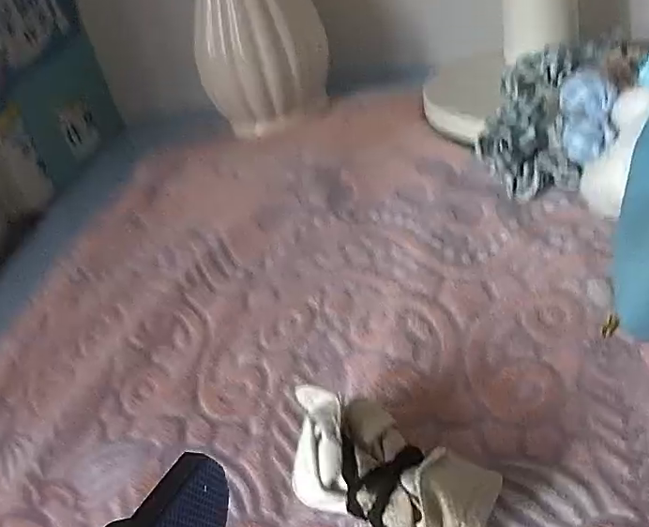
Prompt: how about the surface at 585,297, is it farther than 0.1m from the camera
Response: yes

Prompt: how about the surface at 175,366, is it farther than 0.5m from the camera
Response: no

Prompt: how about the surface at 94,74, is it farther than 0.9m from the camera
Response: no

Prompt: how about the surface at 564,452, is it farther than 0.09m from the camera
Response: yes

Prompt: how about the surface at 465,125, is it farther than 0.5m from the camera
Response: no

